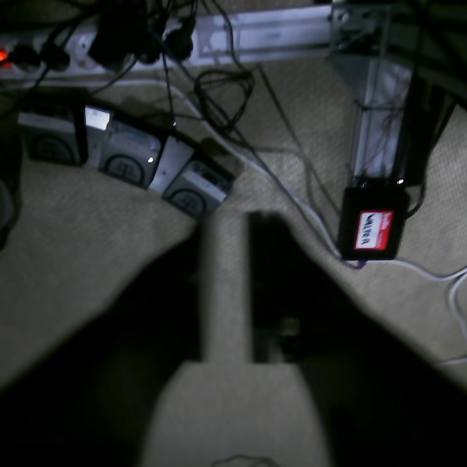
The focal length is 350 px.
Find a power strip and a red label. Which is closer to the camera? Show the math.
Power strip: at (74, 52), depth: about 45.3 cm
Red label: at (374, 223), depth: about 58.5 cm
Comparison: 45.3 < 58.5
Closer to the camera: power strip
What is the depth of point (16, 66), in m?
0.459
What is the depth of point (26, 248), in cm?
74.1
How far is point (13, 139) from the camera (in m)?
0.603
